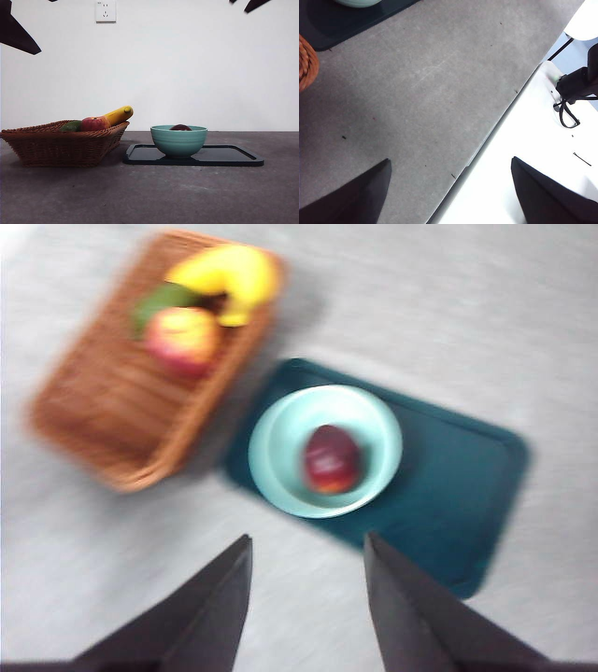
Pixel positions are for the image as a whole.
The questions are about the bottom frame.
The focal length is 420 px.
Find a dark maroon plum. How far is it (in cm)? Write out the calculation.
Position in the image: (332, 458)
Opposite edges: (332, 426), (332, 493)
Size in the image = 493 - 426 = 67 px
Physical size: about 5.8 cm
Distance from the camera = focal length * physical size / size in the image = 420 * 5.8 / 67 = 36.4 cm
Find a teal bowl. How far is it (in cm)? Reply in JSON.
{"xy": [281, 444], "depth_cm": 39.0}
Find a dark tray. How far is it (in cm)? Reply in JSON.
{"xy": [449, 505], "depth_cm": 37.3}
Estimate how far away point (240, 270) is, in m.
0.41
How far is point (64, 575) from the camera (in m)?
0.43
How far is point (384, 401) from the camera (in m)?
0.43
